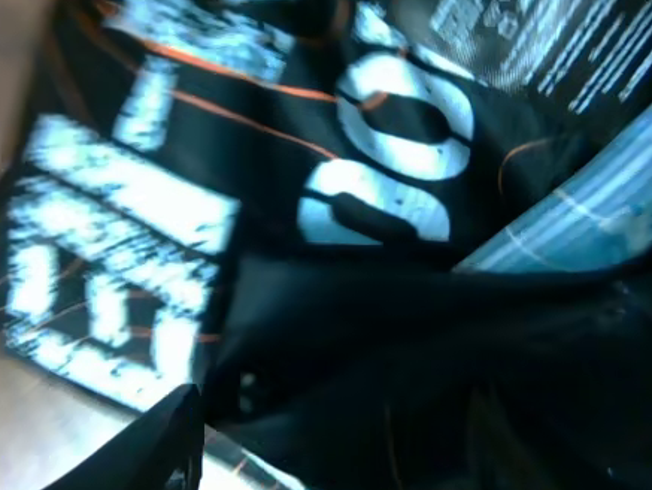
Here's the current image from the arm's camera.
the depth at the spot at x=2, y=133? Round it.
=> 15 centimeters
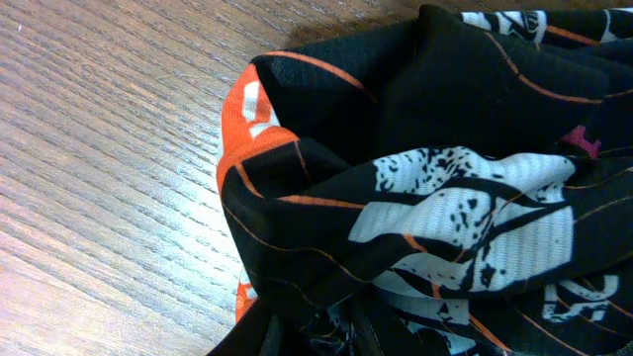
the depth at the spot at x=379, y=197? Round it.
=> 6 centimeters
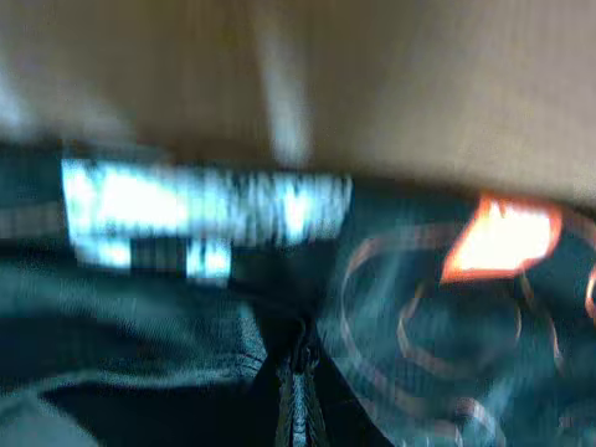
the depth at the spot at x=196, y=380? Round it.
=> 11 centimeters
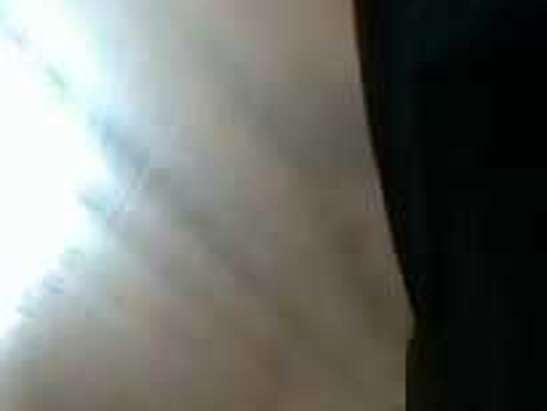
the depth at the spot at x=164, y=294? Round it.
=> 26 centimeters
